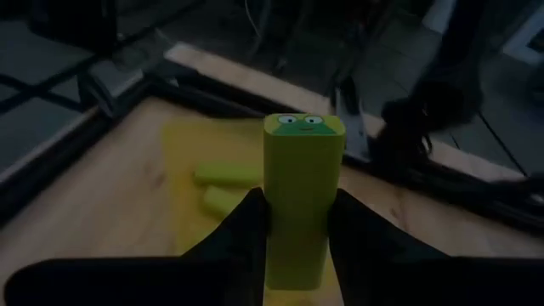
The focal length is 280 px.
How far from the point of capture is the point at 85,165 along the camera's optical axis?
0.921ft

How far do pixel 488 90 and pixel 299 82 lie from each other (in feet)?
11.237

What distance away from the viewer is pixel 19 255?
0.209 m

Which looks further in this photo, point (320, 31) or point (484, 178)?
point (320, 31)

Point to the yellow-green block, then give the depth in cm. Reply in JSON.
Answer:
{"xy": [303, 184], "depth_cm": 9.0}

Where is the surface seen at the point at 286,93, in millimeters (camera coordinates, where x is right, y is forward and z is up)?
(24, 503, 112)

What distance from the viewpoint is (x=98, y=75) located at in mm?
1706

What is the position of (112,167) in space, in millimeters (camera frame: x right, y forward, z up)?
(-170, 289, -12)

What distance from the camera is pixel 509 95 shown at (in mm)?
4236

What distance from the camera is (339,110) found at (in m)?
0.485

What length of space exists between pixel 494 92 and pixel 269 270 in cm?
528.3

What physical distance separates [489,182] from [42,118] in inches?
69.17

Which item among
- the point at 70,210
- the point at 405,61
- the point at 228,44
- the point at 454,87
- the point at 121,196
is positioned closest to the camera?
the point at 70,210

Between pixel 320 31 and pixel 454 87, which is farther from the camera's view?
pixel 320 31

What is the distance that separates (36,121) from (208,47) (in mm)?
1455

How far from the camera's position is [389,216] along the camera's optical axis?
36.0cm

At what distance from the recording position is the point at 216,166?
30.5 centimetres

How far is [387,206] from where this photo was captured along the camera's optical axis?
0.372 meters
